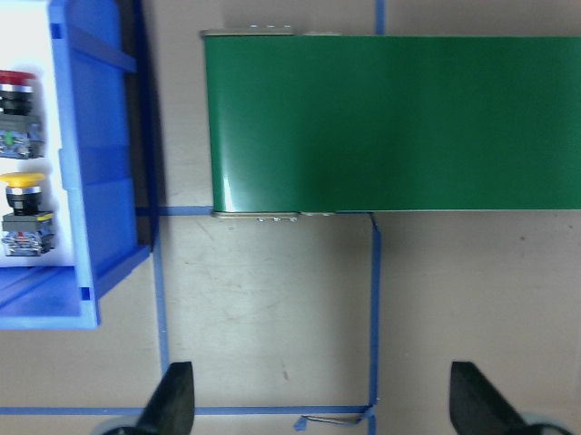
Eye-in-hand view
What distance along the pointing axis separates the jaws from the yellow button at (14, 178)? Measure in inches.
9.1 in along the approach axis.
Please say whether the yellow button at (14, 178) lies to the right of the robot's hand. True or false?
False.
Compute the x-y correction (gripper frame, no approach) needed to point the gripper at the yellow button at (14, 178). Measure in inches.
Move 10.6 in to the left and 2.7 in up.
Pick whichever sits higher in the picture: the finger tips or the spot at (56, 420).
In the picture, the finger tips appear higher than the spot at (56, 420).
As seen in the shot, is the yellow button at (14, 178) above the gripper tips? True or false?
True.
